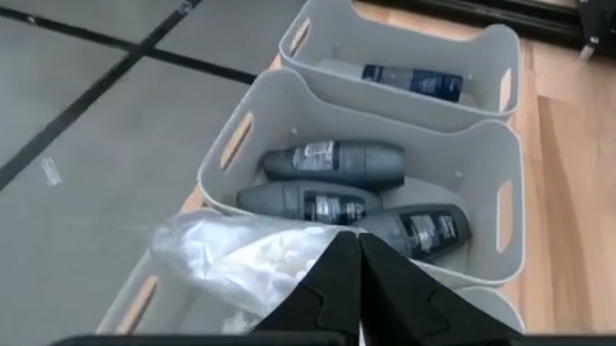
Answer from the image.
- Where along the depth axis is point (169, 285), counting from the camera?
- 25 centimeters
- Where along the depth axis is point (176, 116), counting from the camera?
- 161 centimeters
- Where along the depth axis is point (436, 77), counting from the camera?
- 42 centimeters
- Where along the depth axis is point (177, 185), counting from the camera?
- 140 centimeters
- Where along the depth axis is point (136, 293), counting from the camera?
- 21 centimeters
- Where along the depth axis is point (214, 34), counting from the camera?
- 198 centimeters
